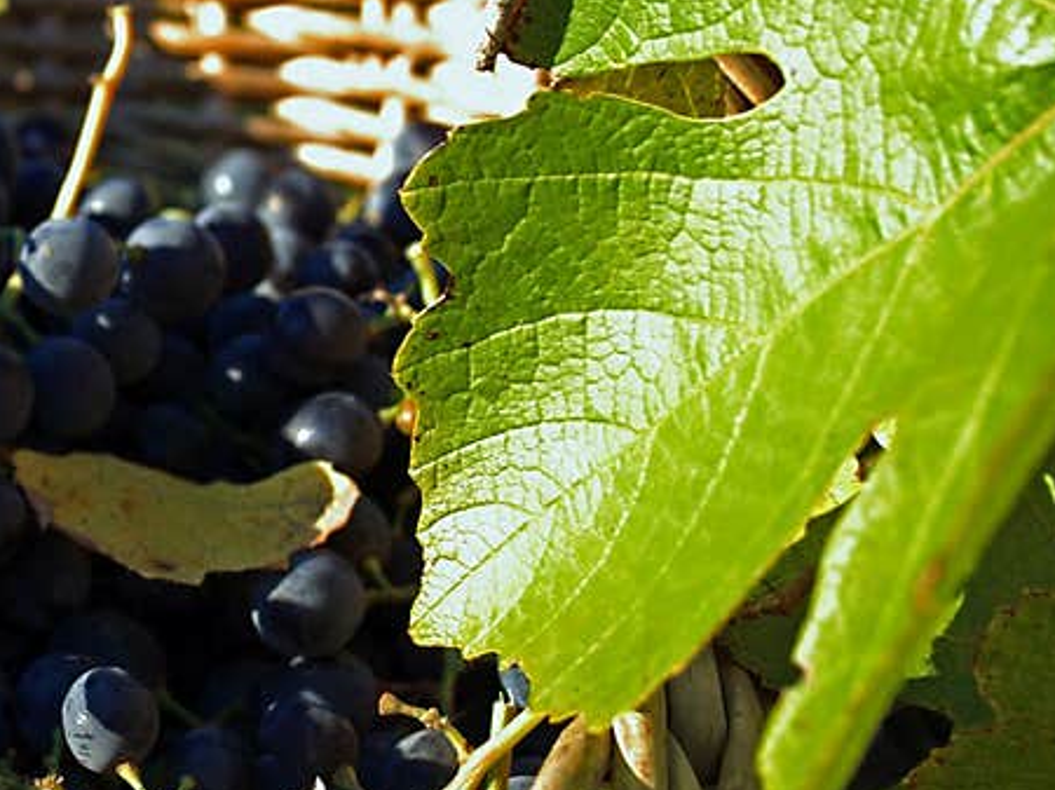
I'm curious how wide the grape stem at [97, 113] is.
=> 3 millimeters.
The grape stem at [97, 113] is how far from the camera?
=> 476 millimeters.
